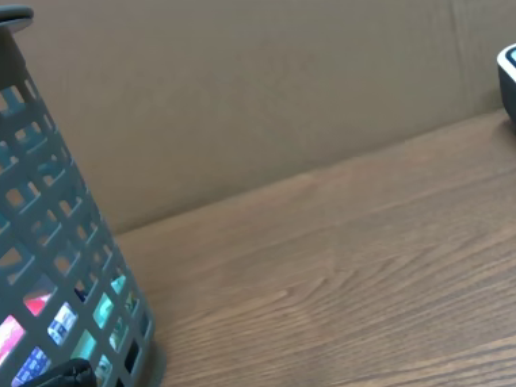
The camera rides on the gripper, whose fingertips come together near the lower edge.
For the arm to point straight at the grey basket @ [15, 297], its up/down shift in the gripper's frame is 2.5 in down.
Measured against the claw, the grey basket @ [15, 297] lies left.
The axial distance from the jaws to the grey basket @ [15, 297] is 4.8 in.
